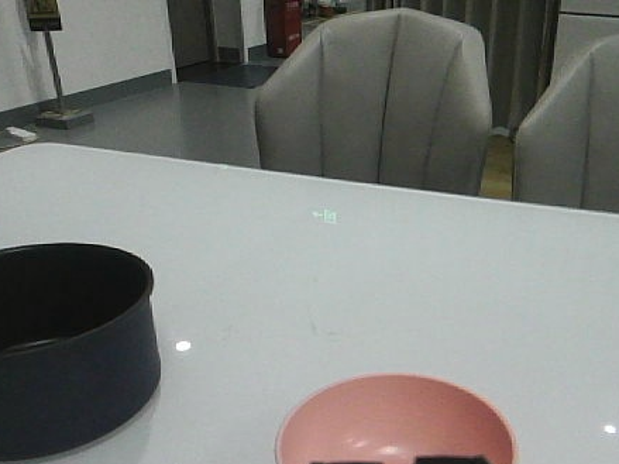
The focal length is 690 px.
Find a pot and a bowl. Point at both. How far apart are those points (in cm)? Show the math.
Pot: pixel (50, 360), depth ~ 41.9 cm
Bowl: pixel (391, 419), depth ~ 44.1 cm
Difference across the image ~ 20.8 cm
Depth difference = 44.1 - 41.9 = 2.2 cm
Total distance = sqrt(difference across the image**2 + depth difference**2) = sqrt(20.8**2 + 2.2**2) = 20.9 cm
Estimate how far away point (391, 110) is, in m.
1.385
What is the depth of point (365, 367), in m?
0.557
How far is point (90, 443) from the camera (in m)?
0.468
